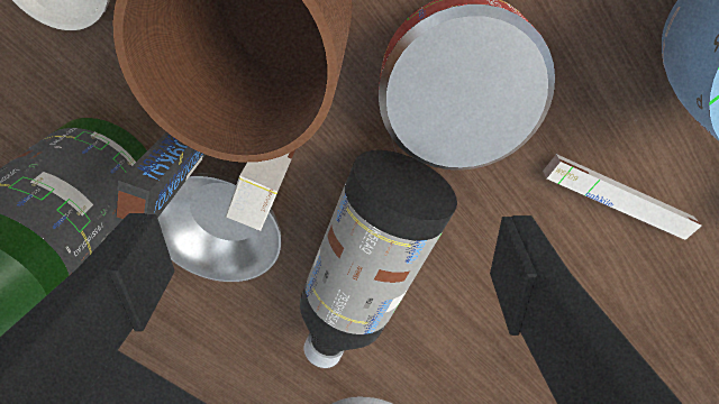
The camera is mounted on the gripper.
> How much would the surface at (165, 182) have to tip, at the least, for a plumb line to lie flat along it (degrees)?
0°
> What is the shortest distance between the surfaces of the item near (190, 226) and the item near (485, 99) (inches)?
4 in
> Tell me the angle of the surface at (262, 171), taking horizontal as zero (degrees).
90°
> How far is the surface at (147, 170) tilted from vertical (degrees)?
0°
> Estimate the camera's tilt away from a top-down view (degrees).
35°
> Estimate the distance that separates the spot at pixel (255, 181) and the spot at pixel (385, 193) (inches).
3 in
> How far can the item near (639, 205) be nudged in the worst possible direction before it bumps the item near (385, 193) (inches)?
2 in
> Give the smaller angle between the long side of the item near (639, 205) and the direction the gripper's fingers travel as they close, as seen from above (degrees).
24°
